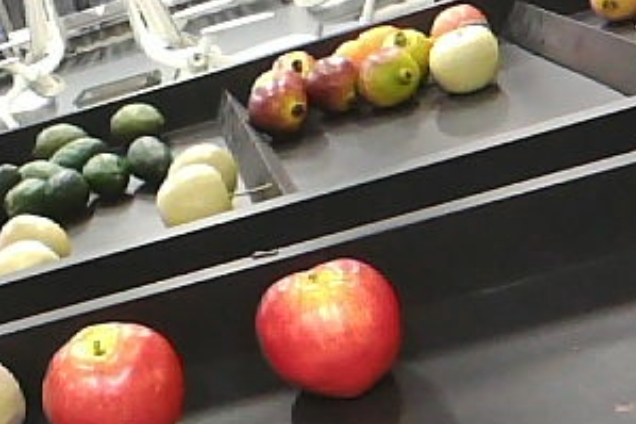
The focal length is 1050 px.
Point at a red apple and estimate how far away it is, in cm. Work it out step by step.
Location: (326, 324)
Endpoints: (265, 354), (398, 310)
Size in the image = sqrt((398 - 265)^2 + (354 - 310)^2) = 140 px
True size ≈ 9.4 cm
Depth = focal length * true size / size in the image = 1050 * 9.4 / 140 = 70.5 cm
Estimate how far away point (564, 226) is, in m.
0.788
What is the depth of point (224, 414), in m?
0.752
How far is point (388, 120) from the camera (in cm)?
130.7
